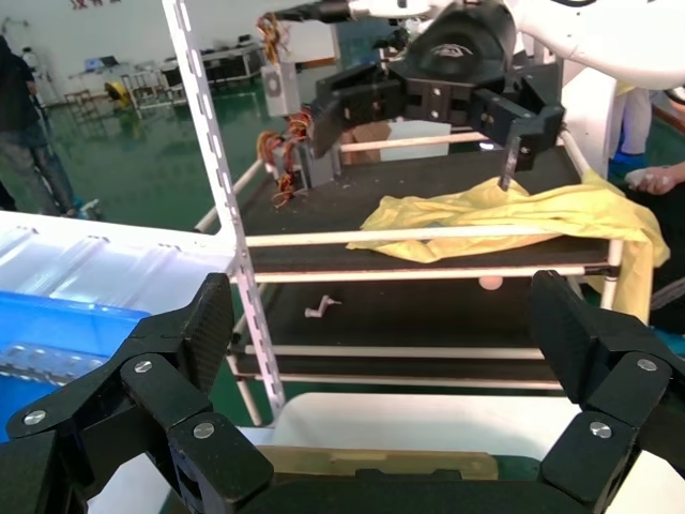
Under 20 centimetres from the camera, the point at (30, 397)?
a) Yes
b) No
b
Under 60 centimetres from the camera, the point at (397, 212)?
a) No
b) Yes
a
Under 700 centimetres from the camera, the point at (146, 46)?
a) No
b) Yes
b
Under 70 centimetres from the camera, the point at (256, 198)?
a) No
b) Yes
a
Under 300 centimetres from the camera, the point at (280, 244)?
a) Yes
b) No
a
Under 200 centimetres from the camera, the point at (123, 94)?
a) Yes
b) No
b
